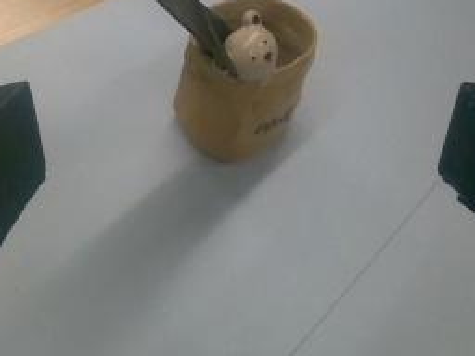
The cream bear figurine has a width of 23 mm.
